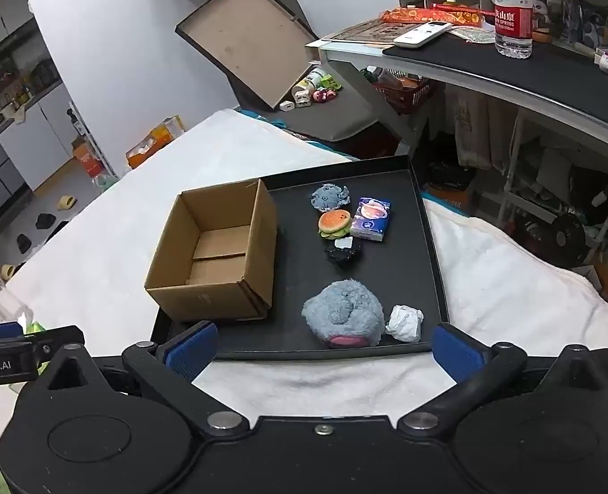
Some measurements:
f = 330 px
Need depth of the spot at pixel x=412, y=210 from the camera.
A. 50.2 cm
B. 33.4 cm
A

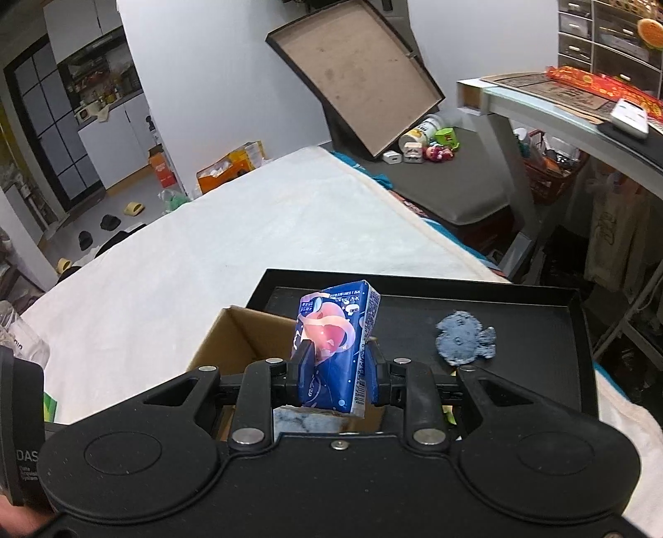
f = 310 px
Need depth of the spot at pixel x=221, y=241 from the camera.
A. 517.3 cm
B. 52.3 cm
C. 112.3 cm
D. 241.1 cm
B

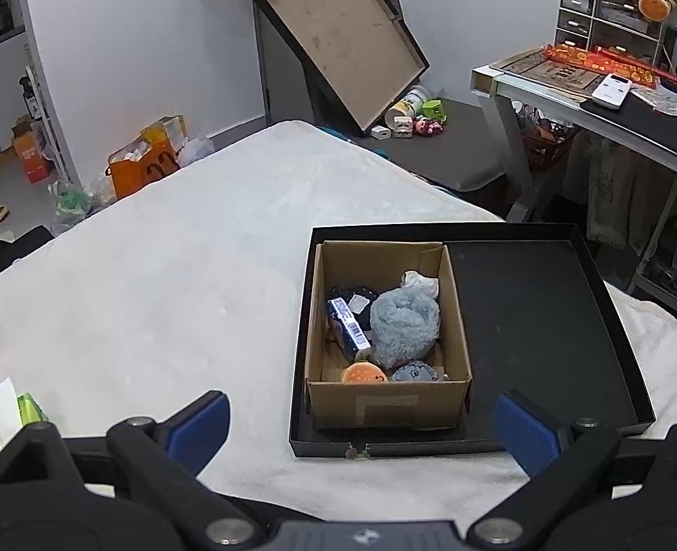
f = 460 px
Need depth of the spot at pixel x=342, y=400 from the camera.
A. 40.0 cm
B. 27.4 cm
A

